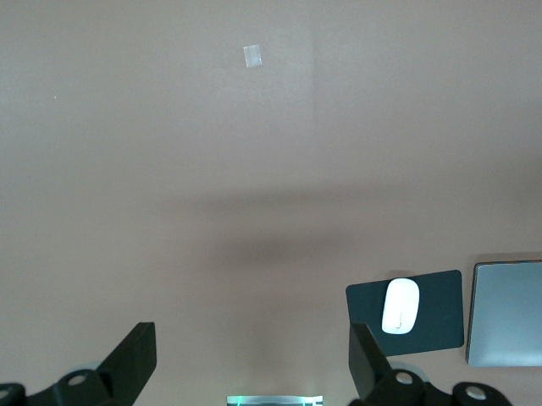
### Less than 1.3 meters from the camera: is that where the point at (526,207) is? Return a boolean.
true

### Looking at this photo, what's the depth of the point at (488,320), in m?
0.593 meters from the camera.

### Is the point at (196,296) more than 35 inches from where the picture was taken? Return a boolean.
false

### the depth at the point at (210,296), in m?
0.613 meters or so.

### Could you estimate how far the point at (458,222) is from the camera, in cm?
Maybe 55.6 centimeters.

